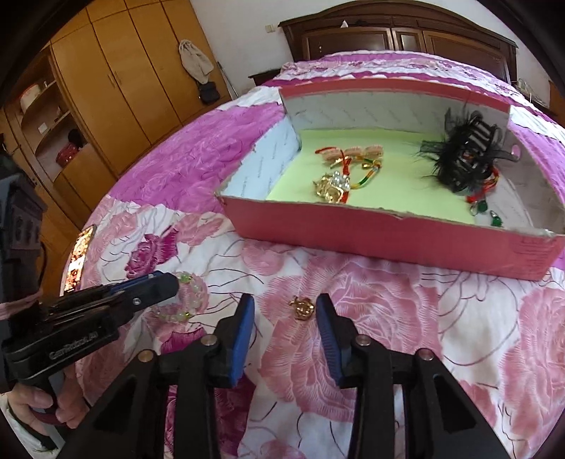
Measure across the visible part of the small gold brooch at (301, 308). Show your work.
True size ≈ 1.5 cm
Opposite edges: (300, 320), (303, 297)
Apparent size = √((303 − 300)² + (320 − 297)²) = 23 px
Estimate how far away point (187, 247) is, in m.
0.19
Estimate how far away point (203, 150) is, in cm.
33.8
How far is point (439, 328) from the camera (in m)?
0.09
